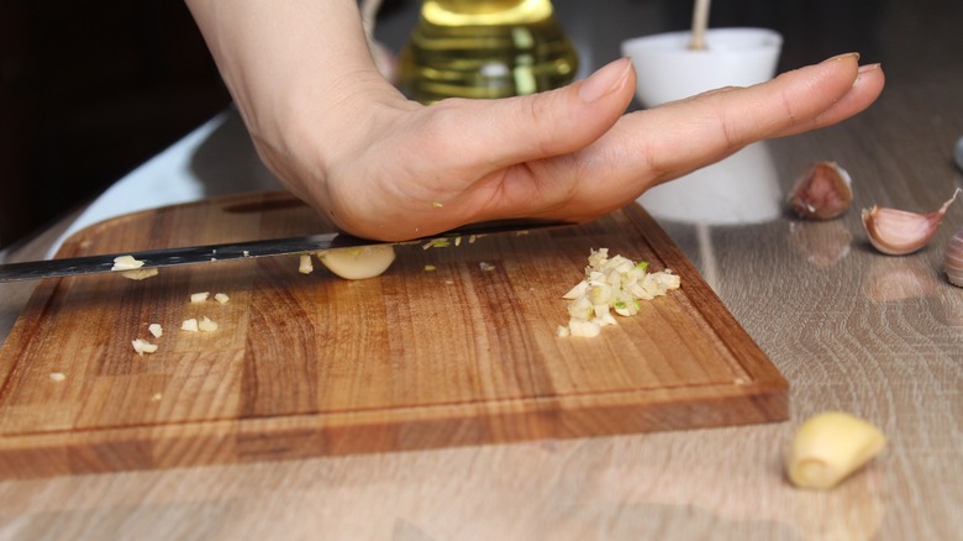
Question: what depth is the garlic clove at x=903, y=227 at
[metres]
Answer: 0.662 m.

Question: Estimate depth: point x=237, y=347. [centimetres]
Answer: 57.9 cm.

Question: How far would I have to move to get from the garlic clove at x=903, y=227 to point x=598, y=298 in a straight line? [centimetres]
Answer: 14.0 cm.

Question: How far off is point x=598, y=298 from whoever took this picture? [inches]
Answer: 23.2 in.

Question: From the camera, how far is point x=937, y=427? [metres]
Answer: 0.521 m.

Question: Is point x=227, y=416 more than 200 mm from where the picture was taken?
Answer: Yes.

